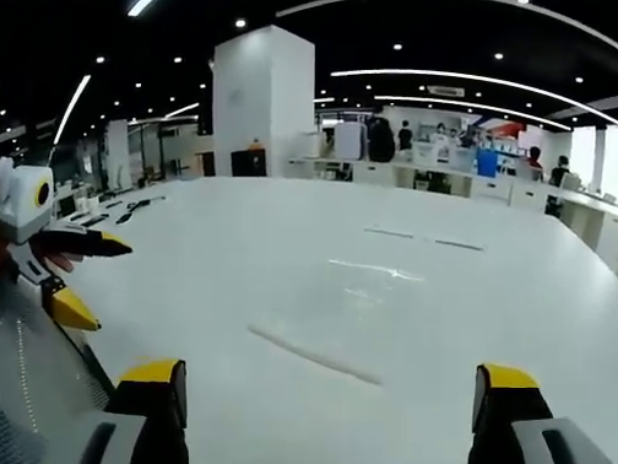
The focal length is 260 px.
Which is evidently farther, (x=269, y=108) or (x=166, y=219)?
(x=269, y=108)

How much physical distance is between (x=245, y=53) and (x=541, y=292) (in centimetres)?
345.1

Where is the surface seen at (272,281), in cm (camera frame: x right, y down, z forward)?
(-5.9, 8.1, 41.3)

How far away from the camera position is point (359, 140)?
2515 millimetres

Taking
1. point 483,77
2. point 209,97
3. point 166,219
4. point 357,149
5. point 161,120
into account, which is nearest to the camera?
point 166,219

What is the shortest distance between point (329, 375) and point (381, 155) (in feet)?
8.444

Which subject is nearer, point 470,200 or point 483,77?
point 470,200

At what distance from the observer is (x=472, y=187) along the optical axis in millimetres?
2139

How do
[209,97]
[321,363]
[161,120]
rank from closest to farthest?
1. [321,363]
2. [209,97]
3. [161,120]

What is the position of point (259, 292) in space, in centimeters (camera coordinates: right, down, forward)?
(-7.6, 9.2, 38.2)

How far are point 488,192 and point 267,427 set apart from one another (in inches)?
104.47

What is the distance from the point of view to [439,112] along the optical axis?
5287 mm

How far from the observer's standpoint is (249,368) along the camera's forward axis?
23.9cm

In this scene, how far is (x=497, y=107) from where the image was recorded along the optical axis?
4.808m

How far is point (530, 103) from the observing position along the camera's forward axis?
167.84 inches

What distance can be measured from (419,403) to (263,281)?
0.297m

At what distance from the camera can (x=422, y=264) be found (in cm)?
45.1

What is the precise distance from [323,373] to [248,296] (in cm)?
18.0

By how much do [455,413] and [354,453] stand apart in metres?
0.101

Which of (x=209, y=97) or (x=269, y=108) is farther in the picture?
(x=209, y=97)

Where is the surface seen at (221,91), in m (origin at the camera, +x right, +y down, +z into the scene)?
(-1.159, -1.817, 2.861)

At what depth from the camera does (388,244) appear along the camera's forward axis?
1.791 ft

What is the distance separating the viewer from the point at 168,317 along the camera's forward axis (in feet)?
1.029
